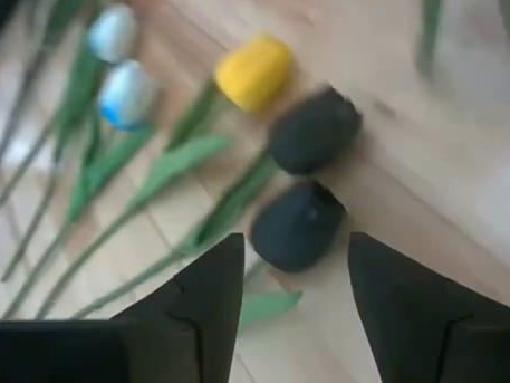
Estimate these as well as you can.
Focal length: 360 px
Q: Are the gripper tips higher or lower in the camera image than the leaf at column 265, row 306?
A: The gripper tips are higher in the camera image.
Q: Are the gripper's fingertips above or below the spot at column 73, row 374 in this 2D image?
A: In the 2D image, the gripper's fingertips are above the spot at column 73, row 374.
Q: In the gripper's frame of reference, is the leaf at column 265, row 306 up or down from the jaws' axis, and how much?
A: Move the gripper 69 mm down.
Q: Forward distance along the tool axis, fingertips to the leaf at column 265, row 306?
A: Around 56 mm forward.
